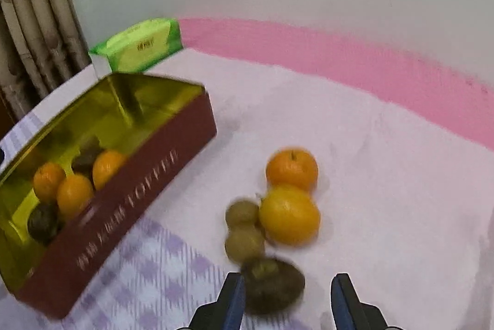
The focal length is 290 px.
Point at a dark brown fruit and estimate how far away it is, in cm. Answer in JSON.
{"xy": [274, 283], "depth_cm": 14.7}
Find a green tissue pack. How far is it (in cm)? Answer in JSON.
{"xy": [146, 43], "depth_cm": 33.9}
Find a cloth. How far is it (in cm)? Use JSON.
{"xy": [464, 218], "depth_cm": 19.7}
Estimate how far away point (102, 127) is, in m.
0.284
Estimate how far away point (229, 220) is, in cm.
18.7
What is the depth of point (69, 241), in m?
0.149
